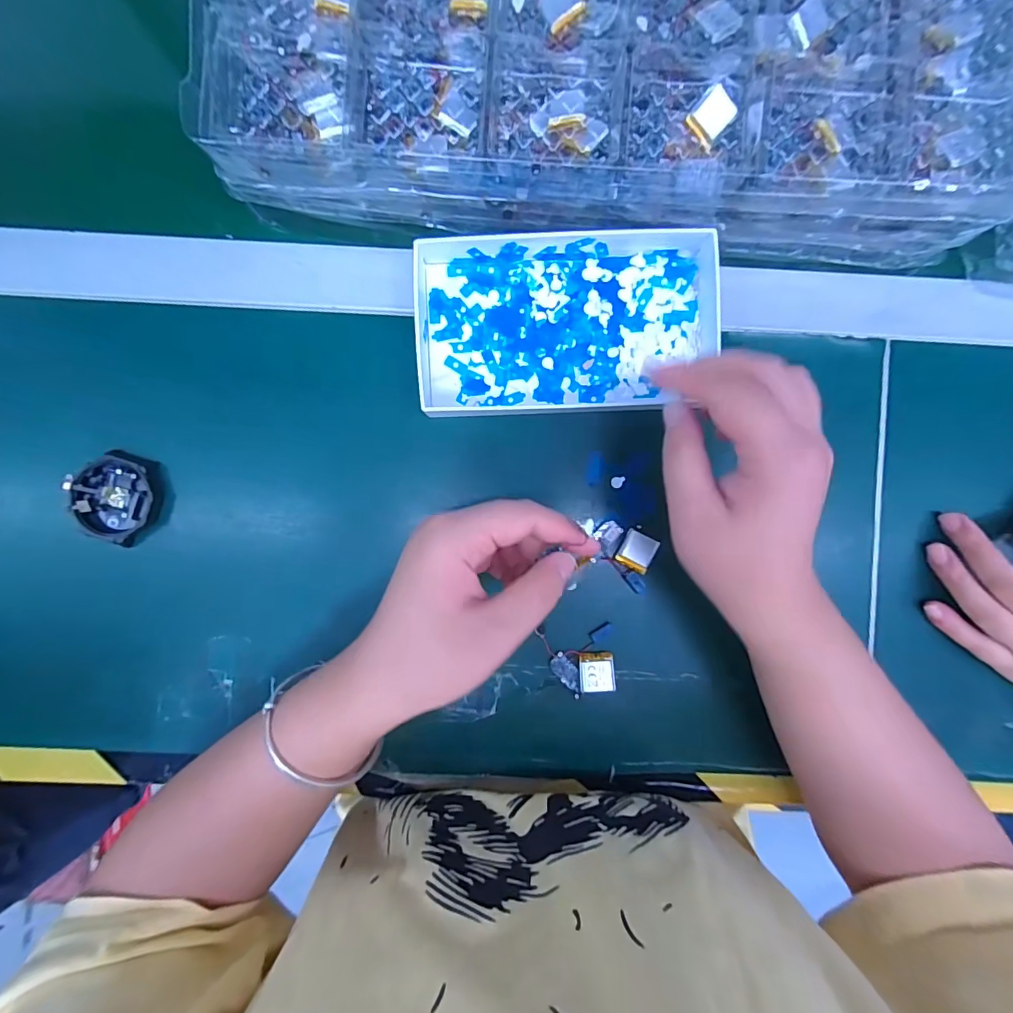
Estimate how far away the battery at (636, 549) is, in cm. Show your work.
Edge pixels: (645, 534), (627, 570)
Physical size ≈ 2.5 cm
Apparent size = √((645 - 627)² + (570 - 534)²) = 40 px
Focal length ≈ 460 px
Distance from the camera = focal length × physical size / apparent size = 460 × 2.5 / 40 = 28.8 cm
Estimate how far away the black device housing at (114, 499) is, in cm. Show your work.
Edge pixels: (62, 488), (167, 488)
Physical size ≈ 6.5 cm
Apparent size = 167 - 62 = 105 px
Distance from the camera = focal length × physical size / apparent size = 460 × 6.5 / 105 = 28.5 cm
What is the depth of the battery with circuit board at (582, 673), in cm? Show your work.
Edge pixels: (551, 672), (615, 672)
Physical size ≈ 4.0 cm
Apparent size = 615 - 551 = 64 px
Distance from the camera = focal length × physical size / apparent size = 460 × 4.0 / 64 = 28.8 cm
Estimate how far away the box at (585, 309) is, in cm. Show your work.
Edge pixels: (414, 323), (721, 311)
Physical size ≈ 18.4 cm
Apparent size = √((721 - 414)² + (323 - 311)²) = 307 px
Distance from the camera = focal length × physical size / apparent size = 460 × 18.4 / 307 = 27.6 cm
